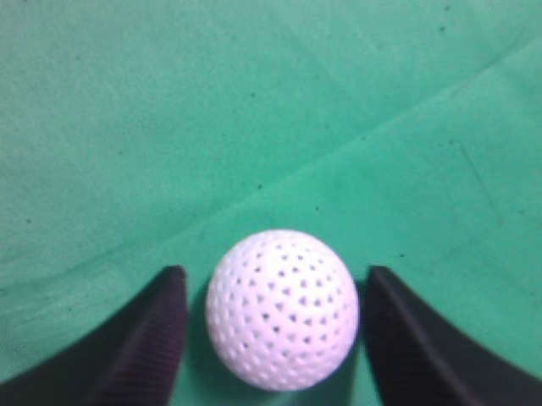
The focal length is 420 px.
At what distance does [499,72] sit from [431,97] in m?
0.03

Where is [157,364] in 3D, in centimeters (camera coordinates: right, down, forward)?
(-2.1, 3.2, 7.6)

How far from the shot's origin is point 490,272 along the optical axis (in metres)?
0.15

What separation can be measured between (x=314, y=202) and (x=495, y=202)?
0.209ft

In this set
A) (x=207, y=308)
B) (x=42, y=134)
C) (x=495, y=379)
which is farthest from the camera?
(x=42, y=134)

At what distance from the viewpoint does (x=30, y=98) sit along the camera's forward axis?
13.0 cm

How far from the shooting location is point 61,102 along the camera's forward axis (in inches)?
5.16

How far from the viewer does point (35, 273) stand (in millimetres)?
135

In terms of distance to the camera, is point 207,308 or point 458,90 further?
point 458,90

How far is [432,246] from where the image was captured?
0.14m

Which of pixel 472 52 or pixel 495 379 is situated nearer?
pixel 495 379

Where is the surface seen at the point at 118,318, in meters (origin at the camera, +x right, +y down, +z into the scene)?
(-0.032, 0.027, 0.087)

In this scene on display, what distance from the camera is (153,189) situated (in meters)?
0.14

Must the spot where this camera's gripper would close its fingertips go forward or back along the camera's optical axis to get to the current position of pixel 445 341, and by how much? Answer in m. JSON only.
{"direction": "back", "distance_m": 0.039}

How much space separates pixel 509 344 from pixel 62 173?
16.5 centimetres

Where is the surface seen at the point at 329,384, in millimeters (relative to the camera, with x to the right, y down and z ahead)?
(20, 66, 142)

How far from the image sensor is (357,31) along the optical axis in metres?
0.14

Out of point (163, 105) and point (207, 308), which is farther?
point (163, 105)

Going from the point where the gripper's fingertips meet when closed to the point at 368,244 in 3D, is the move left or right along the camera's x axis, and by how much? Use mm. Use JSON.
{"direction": "right", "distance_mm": 31}

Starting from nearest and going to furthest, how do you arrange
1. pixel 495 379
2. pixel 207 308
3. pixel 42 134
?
pixel 495 379 < pixel 207 308 < pixel 42 134

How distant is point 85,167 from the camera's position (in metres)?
0.13

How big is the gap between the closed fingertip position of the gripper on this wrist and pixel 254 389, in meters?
0.04

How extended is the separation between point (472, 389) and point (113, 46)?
0.13m

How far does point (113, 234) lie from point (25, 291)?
0.108ft

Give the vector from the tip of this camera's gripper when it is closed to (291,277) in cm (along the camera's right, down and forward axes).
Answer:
(0.3, -1.0, -2.0)

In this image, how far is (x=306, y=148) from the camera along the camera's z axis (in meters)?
0.14
